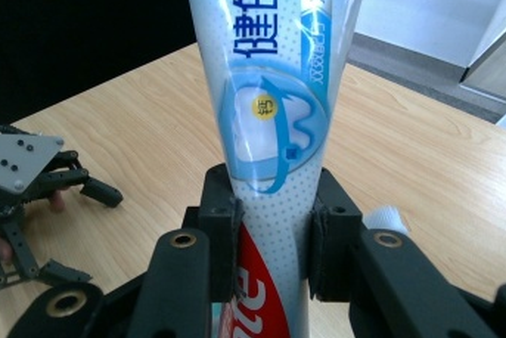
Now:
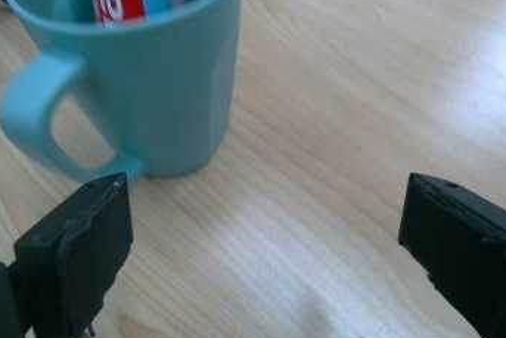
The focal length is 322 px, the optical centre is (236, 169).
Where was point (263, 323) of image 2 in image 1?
out of view
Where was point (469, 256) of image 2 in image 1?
on the gripper
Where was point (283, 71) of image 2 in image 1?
hidden
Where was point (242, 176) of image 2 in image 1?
out of view
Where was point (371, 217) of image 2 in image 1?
out of view
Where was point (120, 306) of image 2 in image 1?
out of view
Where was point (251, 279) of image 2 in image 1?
out of view
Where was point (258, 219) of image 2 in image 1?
out of view
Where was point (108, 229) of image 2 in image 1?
on the gripper
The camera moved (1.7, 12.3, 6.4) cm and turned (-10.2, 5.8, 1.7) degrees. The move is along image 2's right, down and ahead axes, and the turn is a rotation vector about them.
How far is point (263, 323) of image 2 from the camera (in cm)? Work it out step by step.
Match in image 1: out of view, so can't triangulate
Depth by eye ≈ 14.5 cm
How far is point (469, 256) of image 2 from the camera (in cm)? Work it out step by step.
Match in image 1: it moves with the camera, so can't triangulate
Depth by eye ≈ 6.9 cm
